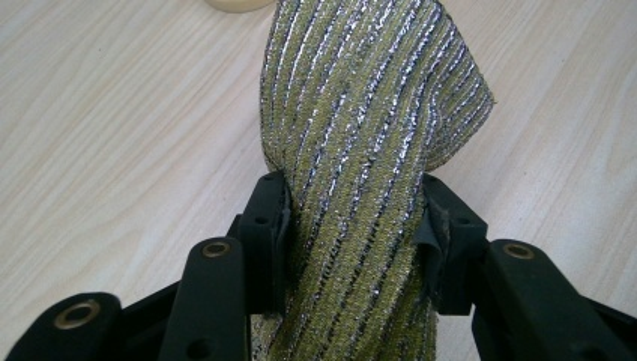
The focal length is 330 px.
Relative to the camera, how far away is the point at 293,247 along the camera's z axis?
0.281ft

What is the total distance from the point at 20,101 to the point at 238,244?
0.753 feet

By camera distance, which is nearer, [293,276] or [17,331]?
[293,276]

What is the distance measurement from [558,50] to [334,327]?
0.197 meters

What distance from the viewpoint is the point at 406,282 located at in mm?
77

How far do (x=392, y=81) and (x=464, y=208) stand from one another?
0.119ft

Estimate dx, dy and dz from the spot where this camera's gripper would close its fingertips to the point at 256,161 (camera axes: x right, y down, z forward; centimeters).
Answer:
(-4.4, -1.8, 6.5)

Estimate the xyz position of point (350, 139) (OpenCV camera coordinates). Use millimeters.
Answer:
(8, -10, 82)

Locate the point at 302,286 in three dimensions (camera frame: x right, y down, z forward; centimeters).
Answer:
(-0.4, 2.6, 8.2)

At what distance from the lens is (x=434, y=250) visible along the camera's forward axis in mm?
77

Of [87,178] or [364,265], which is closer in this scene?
[364,265]

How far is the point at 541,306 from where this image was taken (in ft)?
0.176

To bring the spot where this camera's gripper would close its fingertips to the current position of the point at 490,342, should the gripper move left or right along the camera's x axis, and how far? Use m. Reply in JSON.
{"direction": "right", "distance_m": 0.026}

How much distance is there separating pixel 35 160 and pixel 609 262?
308mm

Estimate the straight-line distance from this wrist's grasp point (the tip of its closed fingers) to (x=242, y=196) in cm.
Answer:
7.9

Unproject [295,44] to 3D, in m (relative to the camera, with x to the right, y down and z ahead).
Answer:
(-0.007, -0.039, 0.094)

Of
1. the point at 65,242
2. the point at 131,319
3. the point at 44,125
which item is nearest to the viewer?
the point at 131,319

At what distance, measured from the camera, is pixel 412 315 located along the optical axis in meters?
0.079

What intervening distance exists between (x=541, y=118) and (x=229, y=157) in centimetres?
16.8

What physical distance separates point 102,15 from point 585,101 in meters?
0.304

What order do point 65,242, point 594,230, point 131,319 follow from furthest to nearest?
point 65,242
point 594,230
point 131,319

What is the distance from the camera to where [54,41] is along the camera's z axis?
8.71 inches

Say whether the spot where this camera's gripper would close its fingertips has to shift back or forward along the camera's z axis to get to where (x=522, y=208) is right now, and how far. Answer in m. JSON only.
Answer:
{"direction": "forward", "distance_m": 0.044}

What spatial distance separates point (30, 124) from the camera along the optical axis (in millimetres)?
202

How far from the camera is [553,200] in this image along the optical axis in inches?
6.19

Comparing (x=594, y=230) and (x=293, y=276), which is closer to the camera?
(x=293, y=276)

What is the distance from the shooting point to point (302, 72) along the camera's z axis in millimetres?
92
